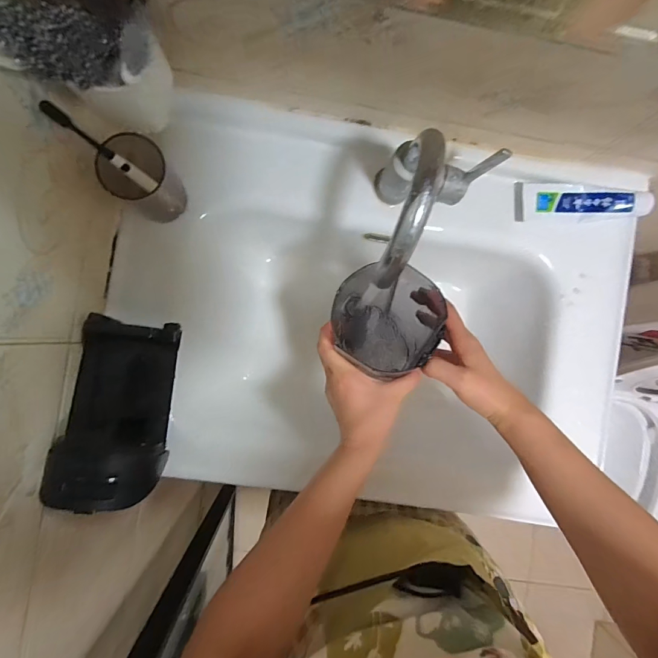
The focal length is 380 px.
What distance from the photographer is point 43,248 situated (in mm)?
371

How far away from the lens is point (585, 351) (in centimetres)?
53.7

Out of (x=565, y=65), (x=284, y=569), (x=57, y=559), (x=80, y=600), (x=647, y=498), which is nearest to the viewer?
(x=284, y=569)

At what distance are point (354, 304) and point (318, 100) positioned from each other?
25.6cm

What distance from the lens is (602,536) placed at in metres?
0.31

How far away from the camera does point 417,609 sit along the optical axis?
0.38m

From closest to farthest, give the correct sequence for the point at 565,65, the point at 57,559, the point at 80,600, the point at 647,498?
the point at 565,65 → the point at 57,559 → the point at 80,600 → the point at 647,498

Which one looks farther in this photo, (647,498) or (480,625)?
(647,498)

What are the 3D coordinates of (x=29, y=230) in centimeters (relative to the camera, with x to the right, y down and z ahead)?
(-27.2, -9.0, 34.8)

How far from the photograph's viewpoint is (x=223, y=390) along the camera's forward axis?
582mm

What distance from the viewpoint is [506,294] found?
0.57m

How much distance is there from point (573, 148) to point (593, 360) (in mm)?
284

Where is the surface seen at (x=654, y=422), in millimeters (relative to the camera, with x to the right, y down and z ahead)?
(865, 248, 1019)

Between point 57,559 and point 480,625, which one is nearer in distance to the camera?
point 480,625

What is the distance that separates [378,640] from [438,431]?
0.27 m

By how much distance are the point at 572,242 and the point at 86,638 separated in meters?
0.93

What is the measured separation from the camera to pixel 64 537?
49.5 centimetres

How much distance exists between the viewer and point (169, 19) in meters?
0.37

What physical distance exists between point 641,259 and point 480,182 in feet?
4.22

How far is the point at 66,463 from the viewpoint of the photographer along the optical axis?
0.40 meters

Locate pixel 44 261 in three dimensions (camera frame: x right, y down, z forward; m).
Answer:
(-0.280, -0.067, 0.377)

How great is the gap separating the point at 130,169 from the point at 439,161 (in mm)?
328

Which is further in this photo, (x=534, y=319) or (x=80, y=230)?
(x=534, y=319)
